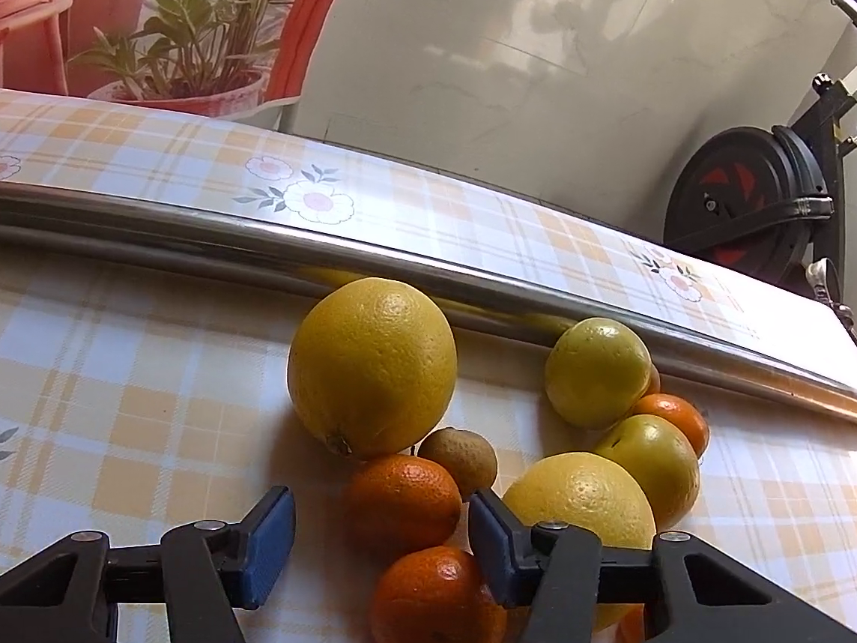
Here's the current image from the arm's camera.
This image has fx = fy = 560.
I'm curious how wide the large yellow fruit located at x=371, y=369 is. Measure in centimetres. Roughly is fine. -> 6 centimetres
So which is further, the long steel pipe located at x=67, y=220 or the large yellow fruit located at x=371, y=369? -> the long steel pipe
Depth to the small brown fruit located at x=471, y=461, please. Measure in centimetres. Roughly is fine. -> 18 centimetres
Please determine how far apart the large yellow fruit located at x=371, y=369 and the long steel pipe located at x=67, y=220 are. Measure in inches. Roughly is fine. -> 6 inches
